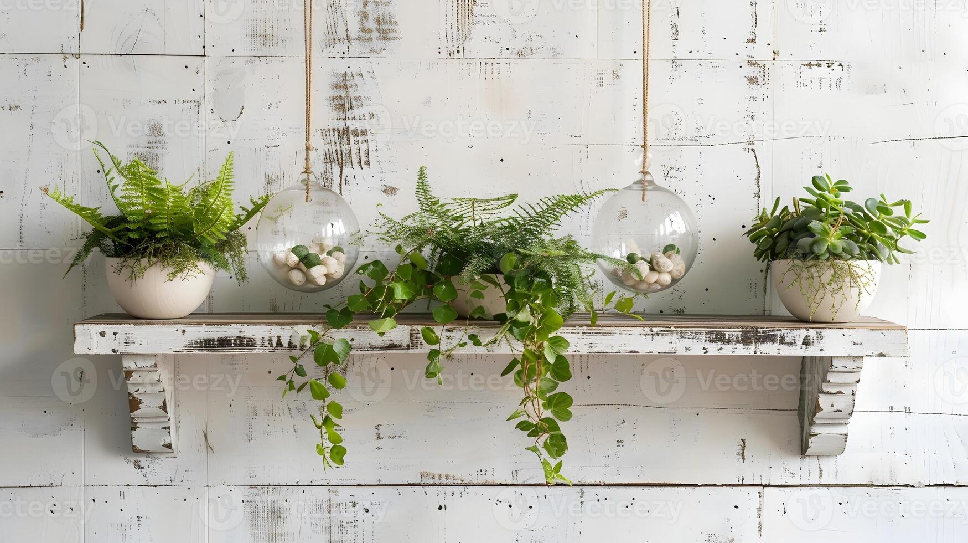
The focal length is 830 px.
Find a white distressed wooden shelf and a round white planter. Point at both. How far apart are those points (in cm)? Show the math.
White distressed wooden shelf: pixel (609, 337), depth ≈ 90.9 cm
Round white planter: pixel (159, 291), depth ≈ 92.2 cm
Offset in the image plane ≈ 49.8 cm
Depth offset = 92.2 − 90.9 = 1.3 cm
Straight-line distance = √(offset in the image plane² + depth offset²) = √(49.8² + 1.3²) = 49.8 cm
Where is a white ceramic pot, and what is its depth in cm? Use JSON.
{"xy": [826, 289], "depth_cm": 92.1}
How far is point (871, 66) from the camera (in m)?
1.070
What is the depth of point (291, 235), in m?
0.929
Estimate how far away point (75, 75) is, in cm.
104.9
